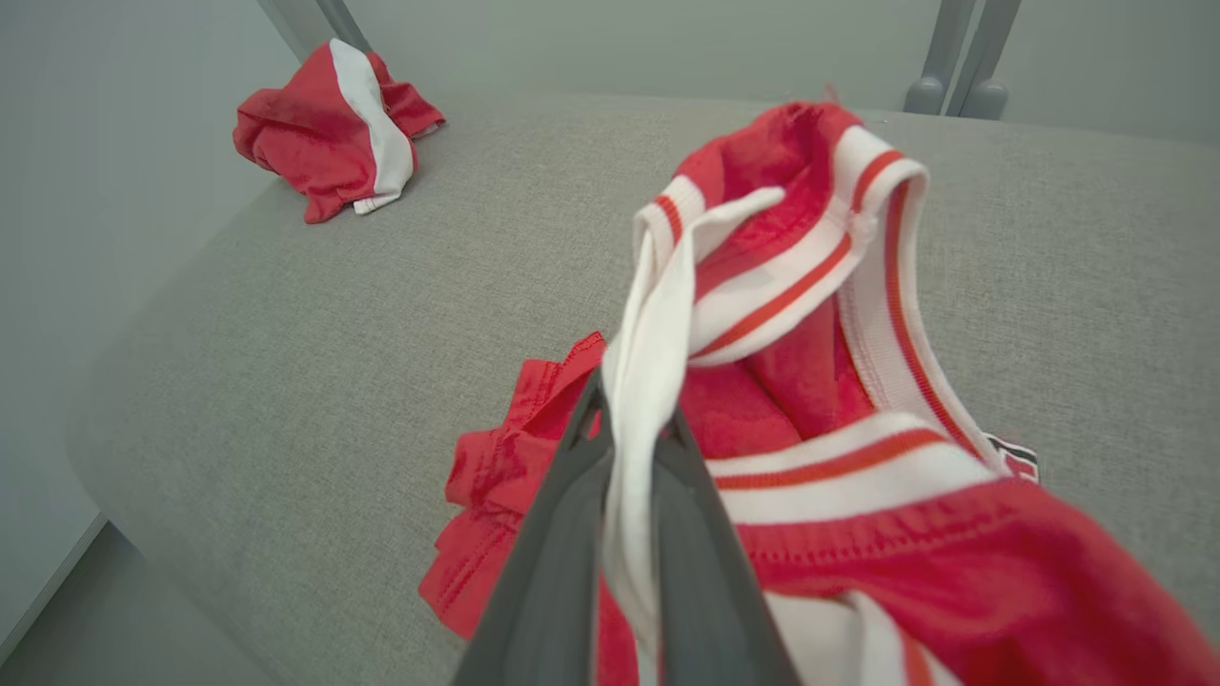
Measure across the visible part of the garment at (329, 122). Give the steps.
True size ~ 13.1 cm
Edges: (289, 81), (400, 194)
Size in pixels = sqrt((400 - 289)**2 + (194 - 81)**2) = 158 px
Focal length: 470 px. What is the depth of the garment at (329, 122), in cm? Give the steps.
Distance = focal length * true size / size in pixels = 470 * 13.1 / 158 = 39.0 cm
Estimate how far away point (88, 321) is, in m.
0.620
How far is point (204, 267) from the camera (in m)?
0.429
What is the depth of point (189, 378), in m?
0.342
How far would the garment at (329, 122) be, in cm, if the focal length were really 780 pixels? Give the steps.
Distance = focal length * true size / size in pixels = 780 * 13.1 / 158 = 64.7 cm
